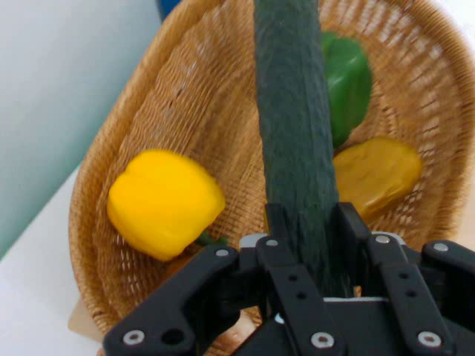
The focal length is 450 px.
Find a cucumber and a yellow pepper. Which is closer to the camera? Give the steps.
Cucumber: pixel (292, 96), depth ≈ 20.0 cm
Yellow pepper: pixel (165, 198), depth ≈ 31.5 cm
Depths: 20.0 < 31.5
Closer to the camera: cucumber
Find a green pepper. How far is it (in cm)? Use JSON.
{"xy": [349, 74], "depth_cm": 34.2}
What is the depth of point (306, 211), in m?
0.184
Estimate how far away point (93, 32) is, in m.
0.543
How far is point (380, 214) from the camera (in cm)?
35.5
